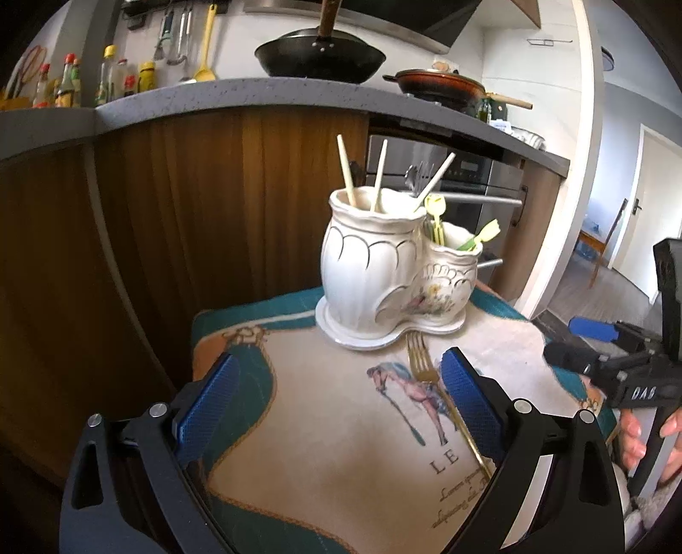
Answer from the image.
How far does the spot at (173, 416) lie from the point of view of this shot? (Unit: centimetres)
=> 6.4 cm
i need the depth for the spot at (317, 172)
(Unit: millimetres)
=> 413 mm
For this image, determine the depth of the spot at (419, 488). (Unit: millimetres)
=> 150 mm
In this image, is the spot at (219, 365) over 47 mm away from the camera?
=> yes
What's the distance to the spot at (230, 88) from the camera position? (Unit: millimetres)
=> 259 mm
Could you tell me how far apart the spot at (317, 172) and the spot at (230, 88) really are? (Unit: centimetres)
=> 20.4 cm
